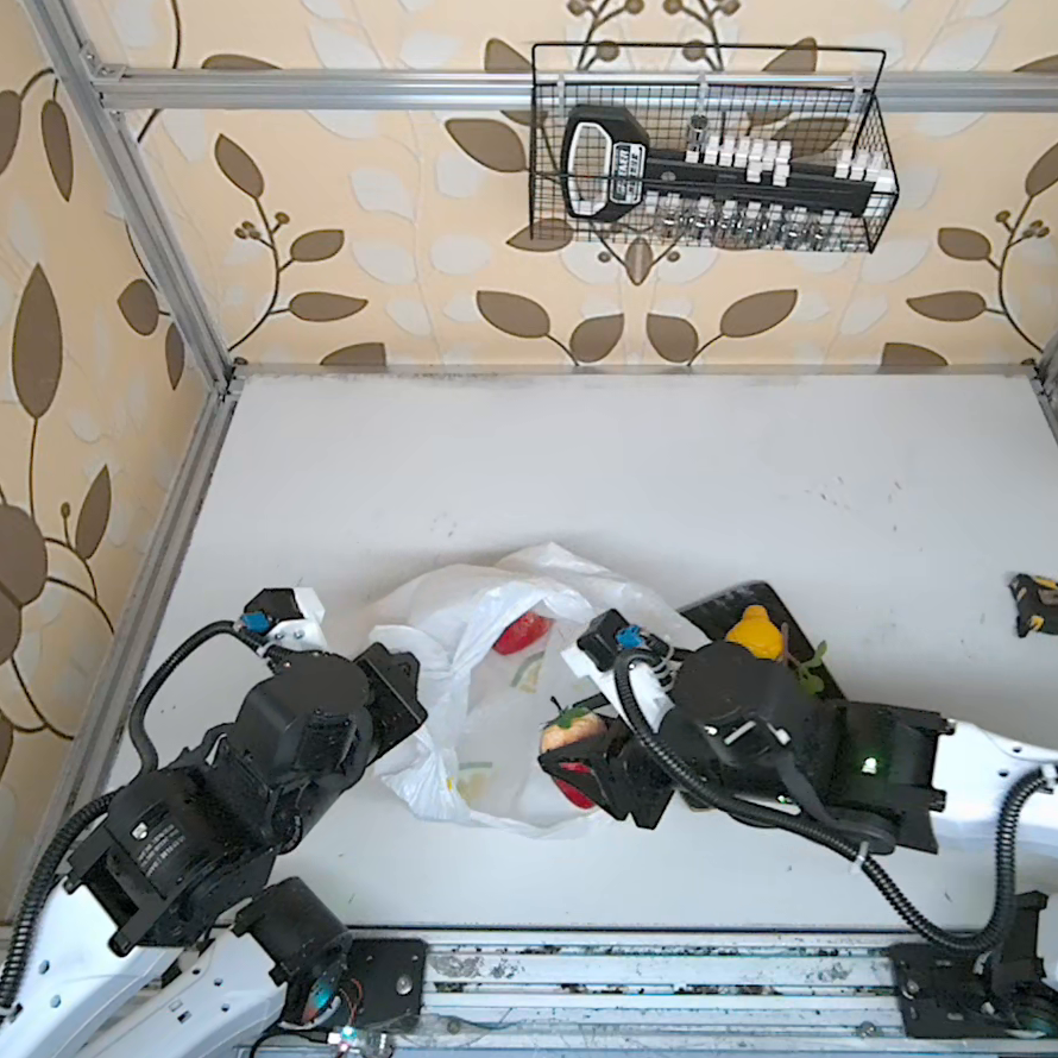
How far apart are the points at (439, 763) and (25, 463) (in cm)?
53.2
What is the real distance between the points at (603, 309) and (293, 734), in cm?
81.2
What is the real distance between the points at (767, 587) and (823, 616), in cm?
6.9
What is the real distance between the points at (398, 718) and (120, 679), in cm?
55.3
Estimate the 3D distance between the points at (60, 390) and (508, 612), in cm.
55.6
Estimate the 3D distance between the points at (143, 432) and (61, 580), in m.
0.226
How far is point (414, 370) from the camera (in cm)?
125.8
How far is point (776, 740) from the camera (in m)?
0.521
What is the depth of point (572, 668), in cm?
62.5
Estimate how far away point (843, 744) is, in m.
0.553
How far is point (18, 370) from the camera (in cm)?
84.2
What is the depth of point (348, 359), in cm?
125.8
